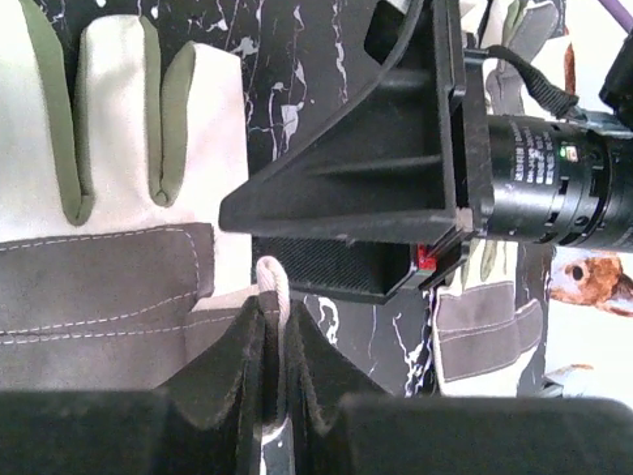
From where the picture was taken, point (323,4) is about 12.7 in away.
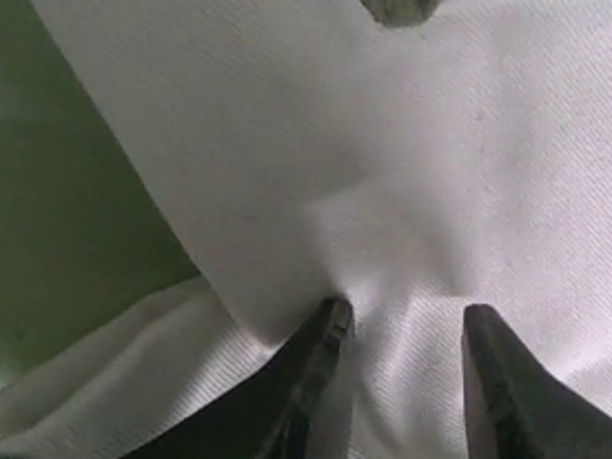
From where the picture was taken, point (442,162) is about 4.9 in away.
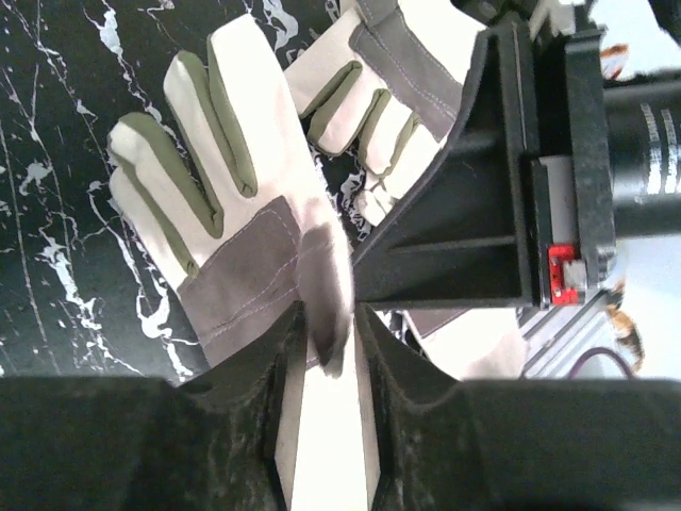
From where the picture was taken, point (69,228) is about 9.6 in away.
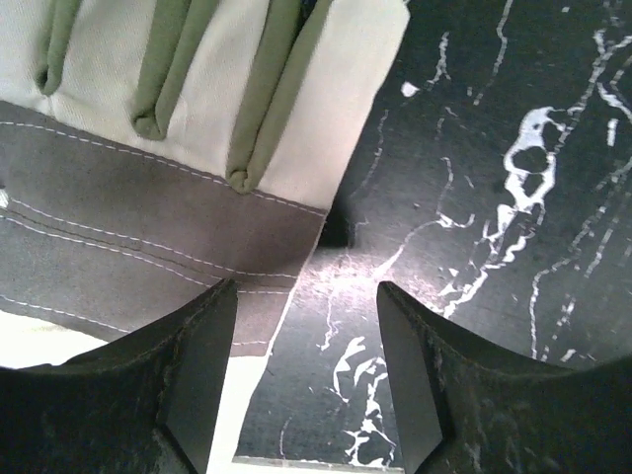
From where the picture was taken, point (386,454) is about 8.5 in away.
